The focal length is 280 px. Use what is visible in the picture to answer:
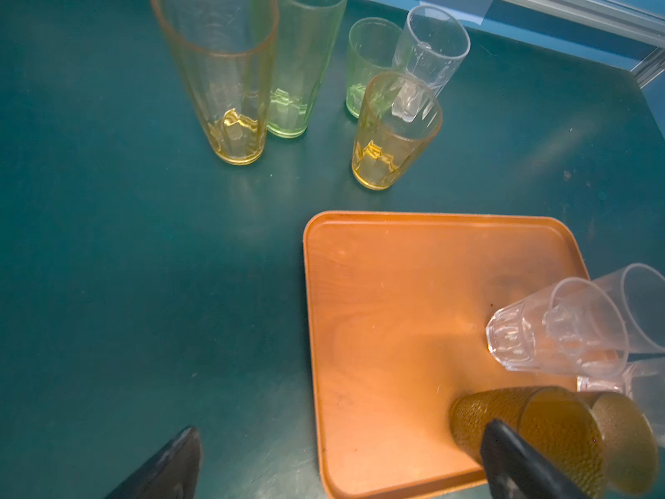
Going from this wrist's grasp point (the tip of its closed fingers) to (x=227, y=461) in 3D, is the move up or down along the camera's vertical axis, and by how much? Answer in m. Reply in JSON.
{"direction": "down", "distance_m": 0.103}

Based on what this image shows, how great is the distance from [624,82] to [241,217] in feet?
2.66

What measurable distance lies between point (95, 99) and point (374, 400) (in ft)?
1.35

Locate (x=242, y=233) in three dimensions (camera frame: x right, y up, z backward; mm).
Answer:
(-93, 14, -295)

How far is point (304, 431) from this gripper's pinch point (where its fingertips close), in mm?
176

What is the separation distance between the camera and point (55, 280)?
0.805 ft

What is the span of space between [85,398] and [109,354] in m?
0.03

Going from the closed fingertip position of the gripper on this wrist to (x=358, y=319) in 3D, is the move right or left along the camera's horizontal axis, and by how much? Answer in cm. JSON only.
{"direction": "right", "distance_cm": 2.5}

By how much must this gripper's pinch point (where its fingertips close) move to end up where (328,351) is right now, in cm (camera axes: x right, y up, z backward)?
(-0.6, -3.5, -17.5)

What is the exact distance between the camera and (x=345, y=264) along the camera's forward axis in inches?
11.94

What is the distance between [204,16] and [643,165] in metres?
0.71

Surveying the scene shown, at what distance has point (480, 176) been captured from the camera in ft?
1.32

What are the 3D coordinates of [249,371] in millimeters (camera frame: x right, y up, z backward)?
(-75, -104, -246)

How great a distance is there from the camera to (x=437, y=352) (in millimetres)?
287

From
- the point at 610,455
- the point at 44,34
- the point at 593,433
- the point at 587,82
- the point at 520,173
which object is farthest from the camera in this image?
the point at 587,82

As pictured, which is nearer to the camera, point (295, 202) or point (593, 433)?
point (593, 433)

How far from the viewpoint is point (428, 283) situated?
12.44 inches

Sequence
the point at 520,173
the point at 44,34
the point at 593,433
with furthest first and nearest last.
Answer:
the point at 520,173
the point at 44,34
the point at 593,433

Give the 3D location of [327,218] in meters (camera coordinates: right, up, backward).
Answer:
(-0.006, 0.030, -0.319)

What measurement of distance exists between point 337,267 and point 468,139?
0.947ft

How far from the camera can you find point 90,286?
249 millimetres

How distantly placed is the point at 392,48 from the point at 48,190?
39.2 centimetres

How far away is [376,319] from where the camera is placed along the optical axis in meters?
0.29

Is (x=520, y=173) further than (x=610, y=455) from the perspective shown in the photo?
Yes

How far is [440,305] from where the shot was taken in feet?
1.01

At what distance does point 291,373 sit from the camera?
0.829ft
